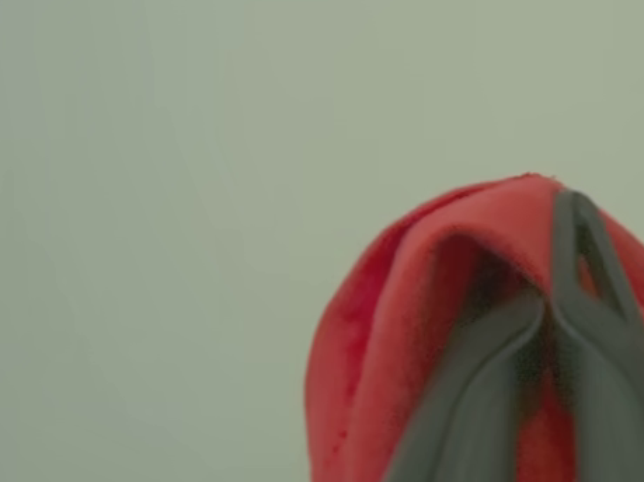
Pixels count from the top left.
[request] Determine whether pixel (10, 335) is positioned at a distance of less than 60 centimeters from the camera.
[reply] yes
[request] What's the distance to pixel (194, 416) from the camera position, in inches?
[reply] 13.7 inches
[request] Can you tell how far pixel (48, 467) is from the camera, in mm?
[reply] 345 millimeters
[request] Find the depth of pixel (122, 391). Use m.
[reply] 0.350 meters
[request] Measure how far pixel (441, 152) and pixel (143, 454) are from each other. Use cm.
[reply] 20.3 centimeters
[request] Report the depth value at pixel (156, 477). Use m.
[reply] 0.349 meters
